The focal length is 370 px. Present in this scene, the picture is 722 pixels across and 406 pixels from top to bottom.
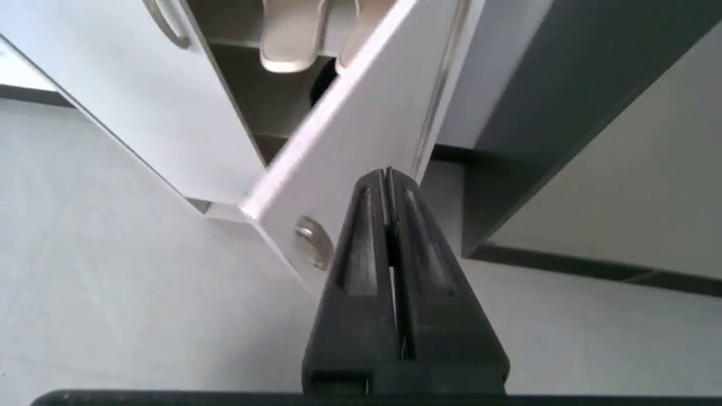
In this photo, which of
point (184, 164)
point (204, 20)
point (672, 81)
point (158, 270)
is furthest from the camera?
point (158, 270)

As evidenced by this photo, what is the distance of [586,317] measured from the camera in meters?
0.993

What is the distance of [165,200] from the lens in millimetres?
1130

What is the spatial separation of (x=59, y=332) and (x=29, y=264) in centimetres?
22.8

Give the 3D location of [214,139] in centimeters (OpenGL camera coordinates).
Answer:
(-25.2, 10.6, -65.3)

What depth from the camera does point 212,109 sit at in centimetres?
56.6

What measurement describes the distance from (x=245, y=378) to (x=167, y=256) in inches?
16.26

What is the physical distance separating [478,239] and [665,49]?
588 mm

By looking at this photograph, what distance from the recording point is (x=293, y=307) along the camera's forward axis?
1031 mm

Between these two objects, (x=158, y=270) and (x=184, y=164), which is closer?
(x=184, y=164)

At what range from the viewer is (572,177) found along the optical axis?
57.6 cm

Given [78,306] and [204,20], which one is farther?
[78,306]

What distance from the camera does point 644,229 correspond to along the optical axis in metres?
0.714

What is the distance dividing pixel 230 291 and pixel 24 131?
0.891 meters

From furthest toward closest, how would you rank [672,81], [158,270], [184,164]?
1. [158,270]
2. [184,164]
3. [672,81]

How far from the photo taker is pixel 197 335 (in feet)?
3.336

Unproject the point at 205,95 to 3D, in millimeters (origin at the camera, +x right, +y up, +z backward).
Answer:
(-219, 150, -535)

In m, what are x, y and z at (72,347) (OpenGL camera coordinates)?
(-0.783, -0.409, -1.016)

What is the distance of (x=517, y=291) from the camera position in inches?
40.16

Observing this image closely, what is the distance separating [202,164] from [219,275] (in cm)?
42.8

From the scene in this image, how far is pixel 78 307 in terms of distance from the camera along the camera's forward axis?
1.048 meters

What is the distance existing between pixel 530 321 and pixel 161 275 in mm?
1035

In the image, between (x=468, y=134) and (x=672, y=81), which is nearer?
(x=672, y=81)
